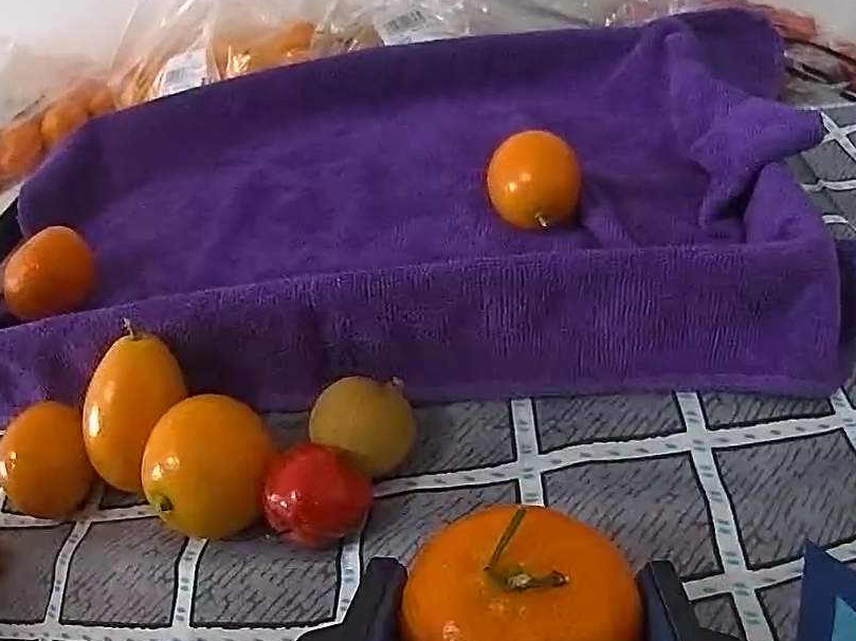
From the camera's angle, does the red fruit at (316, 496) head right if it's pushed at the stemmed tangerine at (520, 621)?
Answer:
Yes.
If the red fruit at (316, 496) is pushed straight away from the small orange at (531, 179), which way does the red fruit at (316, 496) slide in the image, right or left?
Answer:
Left.
